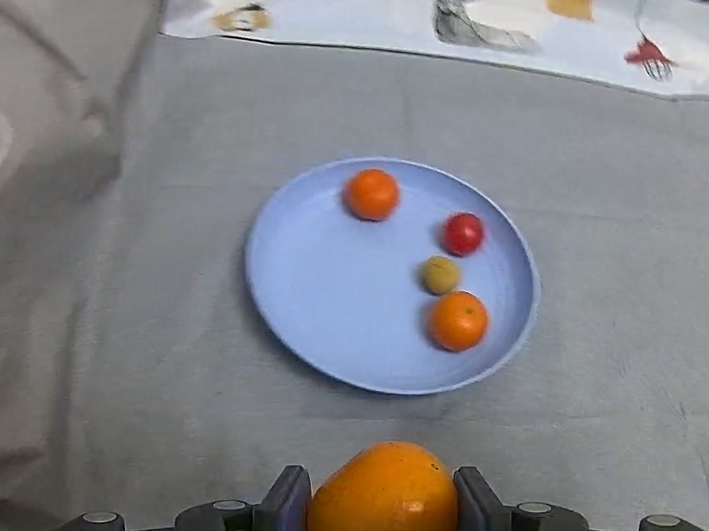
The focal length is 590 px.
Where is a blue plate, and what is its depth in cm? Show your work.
Pixel: (332, 281)
Edge pixels: (253, 226), (530, 326)
Size in pixels = √((530 − 253)² + (326 − 226)²) = 294 px
Physical size ≈ 19.6 cm
Distance from the camera = focal length × physical size ÷ size in pixels = 590 × 19.6 ÷ 294 = 39.3 cm
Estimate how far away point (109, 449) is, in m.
0.32
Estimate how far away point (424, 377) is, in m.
0.37
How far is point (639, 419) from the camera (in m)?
0.38
